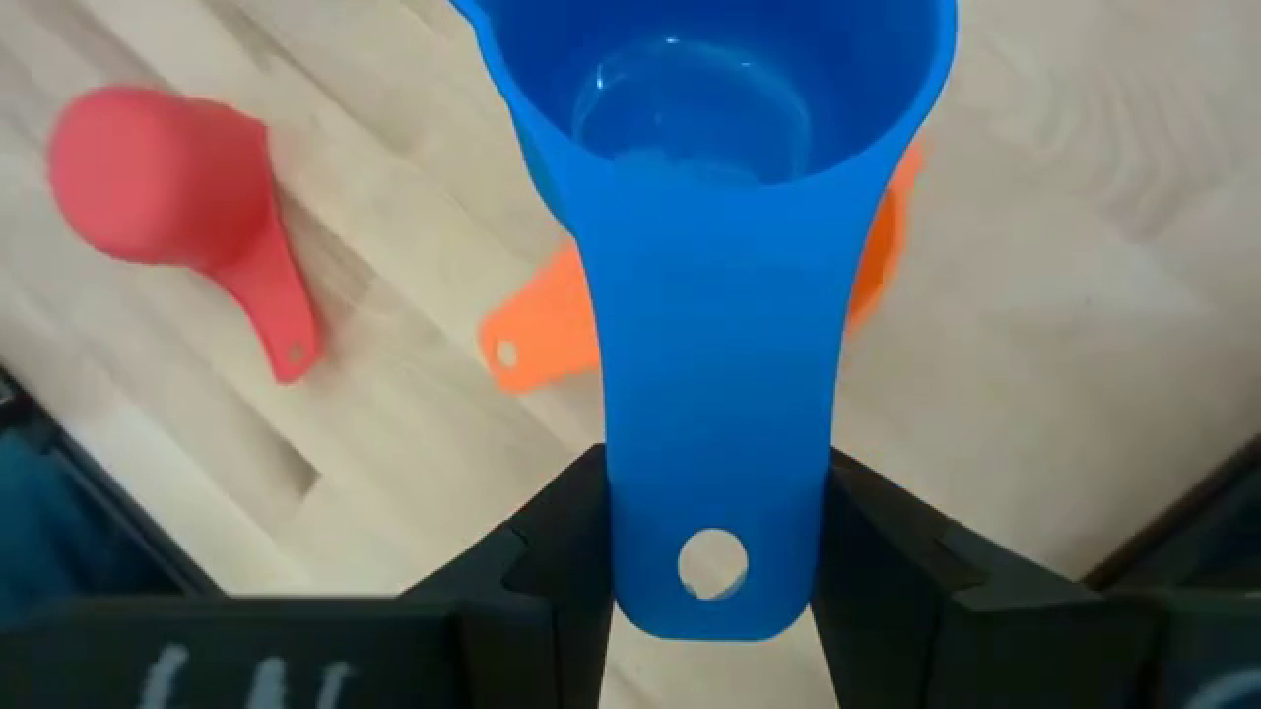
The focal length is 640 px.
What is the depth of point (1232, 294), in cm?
19.8
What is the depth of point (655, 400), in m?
0.086
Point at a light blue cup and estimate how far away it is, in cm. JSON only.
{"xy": [720, 115], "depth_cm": 11.6}
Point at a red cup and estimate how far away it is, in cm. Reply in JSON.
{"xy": [160, 166], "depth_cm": 24.0}
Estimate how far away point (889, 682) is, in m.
0.070
